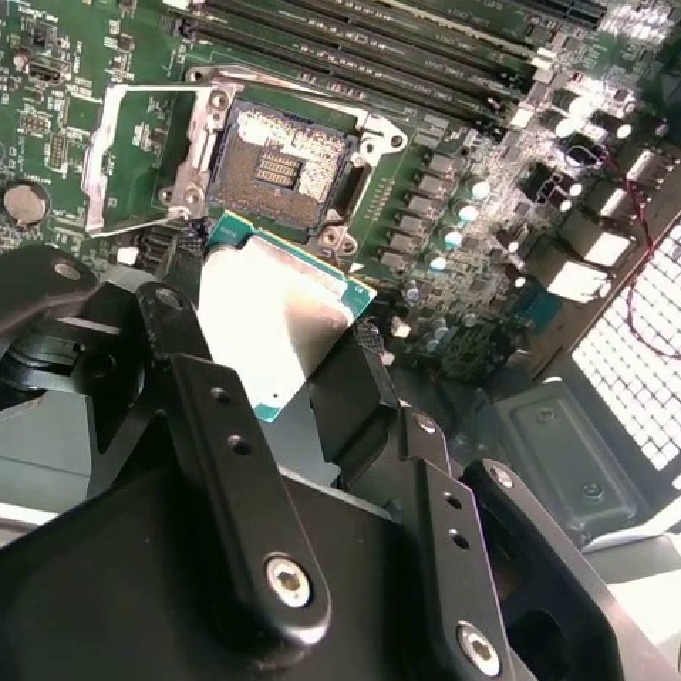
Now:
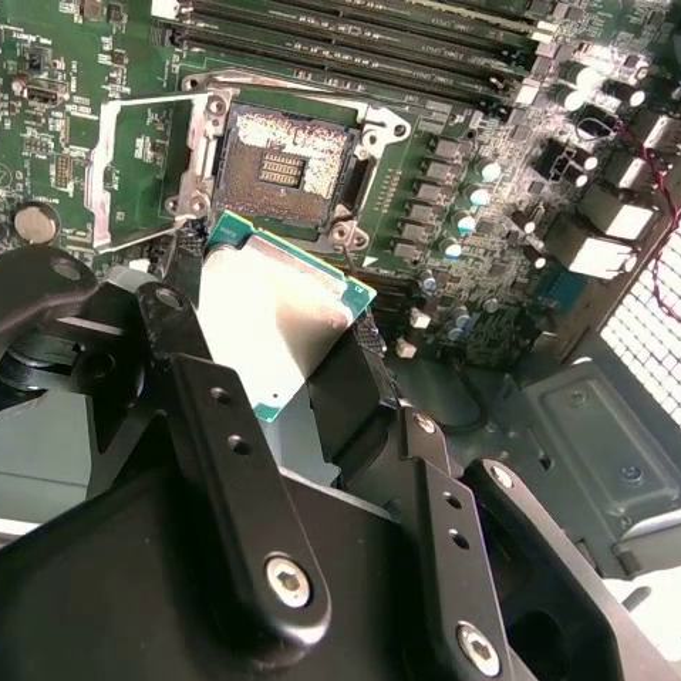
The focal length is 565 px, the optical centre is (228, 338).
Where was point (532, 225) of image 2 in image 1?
[515, 244]
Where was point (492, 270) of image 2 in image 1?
[473, 286]
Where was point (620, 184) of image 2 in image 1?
[601, 212]
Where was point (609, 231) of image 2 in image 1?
[587, 256]
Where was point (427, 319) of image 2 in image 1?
[407, 328]
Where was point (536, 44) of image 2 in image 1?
[534, 70]
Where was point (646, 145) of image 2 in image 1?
[628, 177]
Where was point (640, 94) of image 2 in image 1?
[627, 127]
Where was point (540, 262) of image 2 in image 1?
[520, 281]
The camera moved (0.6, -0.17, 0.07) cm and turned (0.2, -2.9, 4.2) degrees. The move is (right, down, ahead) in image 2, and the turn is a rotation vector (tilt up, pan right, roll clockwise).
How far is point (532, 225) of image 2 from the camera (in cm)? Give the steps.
Match in image 1: (515, 244)
Lens distortion: small
With the camera's turn undone = (515, 244) rotated by (-0.2, 2.9, -4.2) degrees = (544, 221)
Shift in x = 544 - 532 = 12 px
Pixels from centre = 544 - 228 = 316 px
Depth = (focal length * move right - pixels from centre * move ahead) / shift = (565 * 0.6 - 316 * 0.07) / 12 = (339 - 22.12) / 12 = 316.88 / 12 = 26.4 cm
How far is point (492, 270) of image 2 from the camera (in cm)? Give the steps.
Match in image 1: (473, 286)
Lens distortion: small
With the camera's turn undone = (473, 286) rotated by (-0.2, 2.9, -4.2) degrees = (503, 268)
Shift in x = 503 - 492 = 11 px
Pixels from centre = 503 - 228 = 275 px
Depth = (focal length * move right - pixels from centre * move ahead) / shift = (565 * 0.6 - 275 * 0.07) / 11 = (339 - 19.25) / 11 = 319.75 / 11 = 29.1 cm
